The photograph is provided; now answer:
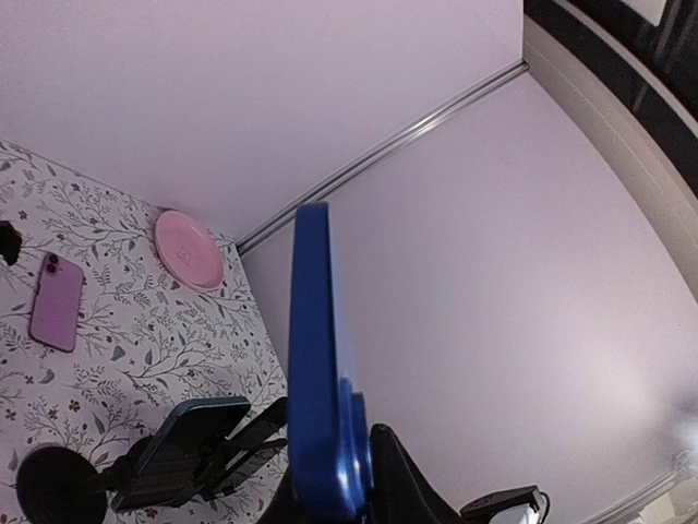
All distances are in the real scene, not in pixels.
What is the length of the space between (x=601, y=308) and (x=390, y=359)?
0.485 meters

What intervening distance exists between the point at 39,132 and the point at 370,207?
0.742m

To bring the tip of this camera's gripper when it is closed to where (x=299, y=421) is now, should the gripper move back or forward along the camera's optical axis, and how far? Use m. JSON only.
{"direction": "back", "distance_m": 0.033}

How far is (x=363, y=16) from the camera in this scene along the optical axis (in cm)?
57.2

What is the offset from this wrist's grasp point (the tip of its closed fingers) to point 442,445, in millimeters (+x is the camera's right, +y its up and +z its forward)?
(212, -361, 631)

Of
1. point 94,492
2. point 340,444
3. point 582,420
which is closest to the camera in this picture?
point 340,444

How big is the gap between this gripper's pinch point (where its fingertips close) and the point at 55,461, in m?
0.412

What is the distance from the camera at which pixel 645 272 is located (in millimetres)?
635

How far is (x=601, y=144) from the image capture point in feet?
6.576

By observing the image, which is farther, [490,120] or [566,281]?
[490,120]

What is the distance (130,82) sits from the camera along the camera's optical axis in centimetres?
48.0

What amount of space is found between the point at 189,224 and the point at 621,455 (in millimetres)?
1091

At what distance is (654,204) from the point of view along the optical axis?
177.0cm

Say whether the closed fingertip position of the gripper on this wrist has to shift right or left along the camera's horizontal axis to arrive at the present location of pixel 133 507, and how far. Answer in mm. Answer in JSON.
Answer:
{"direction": "left", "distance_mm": 171}

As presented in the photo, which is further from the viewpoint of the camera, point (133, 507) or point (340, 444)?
point (133, 507)

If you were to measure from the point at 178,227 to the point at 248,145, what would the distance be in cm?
23.7

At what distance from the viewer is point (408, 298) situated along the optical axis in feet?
2.728

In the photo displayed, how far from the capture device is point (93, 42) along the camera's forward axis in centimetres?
38.9

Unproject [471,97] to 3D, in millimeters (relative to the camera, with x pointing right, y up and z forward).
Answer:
(325, 408, 861)

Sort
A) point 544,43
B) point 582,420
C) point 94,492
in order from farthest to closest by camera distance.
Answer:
point 544,43, point 582,420, point 94,492

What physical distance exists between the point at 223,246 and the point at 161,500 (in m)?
0.742

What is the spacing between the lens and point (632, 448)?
1.827 feet

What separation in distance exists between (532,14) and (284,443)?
315.5 centimetres

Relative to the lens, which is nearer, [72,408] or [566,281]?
[72,408]

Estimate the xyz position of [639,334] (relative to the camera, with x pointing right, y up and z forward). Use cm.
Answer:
(63.0, -16.6, 61.3)

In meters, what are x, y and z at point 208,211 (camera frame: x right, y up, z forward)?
(-0.326, 0.109, 0.846)

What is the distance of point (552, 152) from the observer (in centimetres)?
77.4
